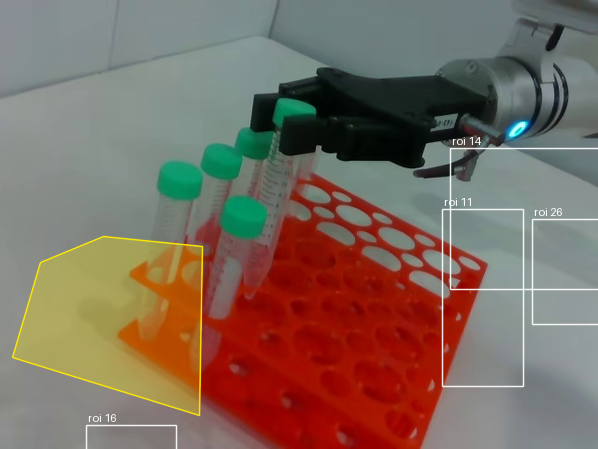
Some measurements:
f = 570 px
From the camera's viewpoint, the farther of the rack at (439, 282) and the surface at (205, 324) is the rack at (439, 282).
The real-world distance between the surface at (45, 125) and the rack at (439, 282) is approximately 34.8 centimetres.
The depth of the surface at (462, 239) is 55.9 centimetres.
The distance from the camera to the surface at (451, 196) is 63.7 centimetres.
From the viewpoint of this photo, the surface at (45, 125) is 48.2 centimetres away.
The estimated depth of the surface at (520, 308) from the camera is 48.6 centimetres.
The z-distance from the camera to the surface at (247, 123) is 62.8 centimetres.
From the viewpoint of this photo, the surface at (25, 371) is 28.3 centimetres away.
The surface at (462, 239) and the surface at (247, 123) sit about 26.0 centimetres from each other.
